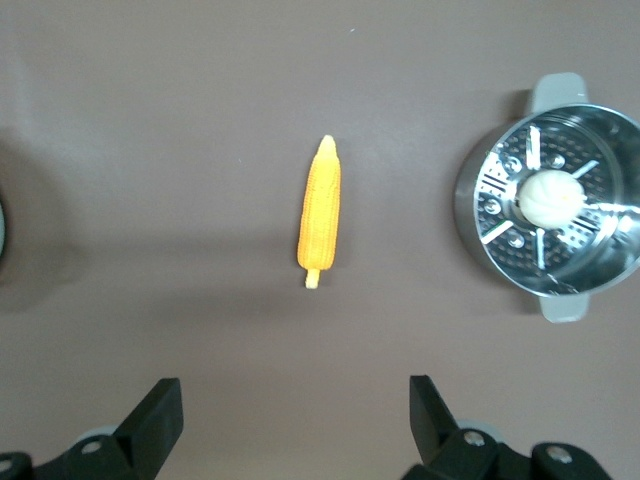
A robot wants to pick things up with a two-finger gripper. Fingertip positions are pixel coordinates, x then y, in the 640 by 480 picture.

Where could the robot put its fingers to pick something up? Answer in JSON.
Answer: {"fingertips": [[542, 232], [549, 166]]}

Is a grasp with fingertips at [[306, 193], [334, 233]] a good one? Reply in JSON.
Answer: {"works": false, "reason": "too_narrow"}

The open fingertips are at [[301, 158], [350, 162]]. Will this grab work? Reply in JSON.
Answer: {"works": false, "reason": "off_balance"}

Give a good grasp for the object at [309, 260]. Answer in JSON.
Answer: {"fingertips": [[296, 211], [345, 216]]}

